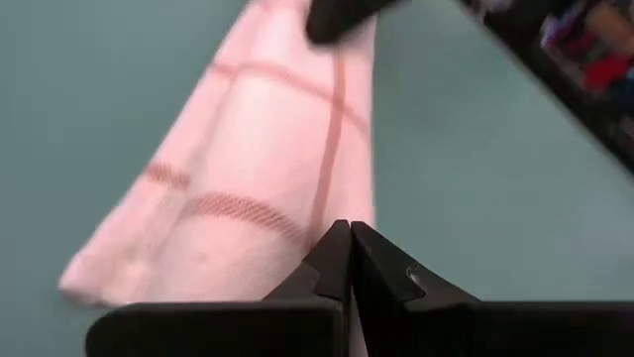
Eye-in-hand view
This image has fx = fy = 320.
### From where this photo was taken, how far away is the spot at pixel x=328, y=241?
The spot at pixel x=328, y=241 sits about 8.8 centimetres away.

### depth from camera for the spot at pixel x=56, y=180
It's 12.5 centimetres away.

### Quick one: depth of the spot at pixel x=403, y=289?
The camera is 6.3 centimetres from the spot at pixel x=403, y=289.

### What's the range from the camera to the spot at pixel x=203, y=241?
The spot at pixel x=203, y=241 sits about 10.9 centimetres away.

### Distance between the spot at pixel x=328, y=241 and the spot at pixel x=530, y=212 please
25.0 centimetres

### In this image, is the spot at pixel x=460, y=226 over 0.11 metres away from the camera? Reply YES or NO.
YES.

